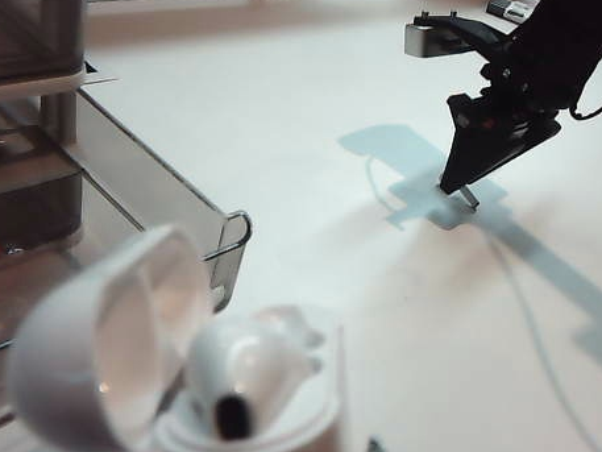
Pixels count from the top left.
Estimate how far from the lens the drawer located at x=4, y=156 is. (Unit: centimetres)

31.0

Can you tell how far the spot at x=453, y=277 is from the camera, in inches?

16.1

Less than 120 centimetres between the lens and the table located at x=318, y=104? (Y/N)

Y

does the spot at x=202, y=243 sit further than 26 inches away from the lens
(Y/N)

N

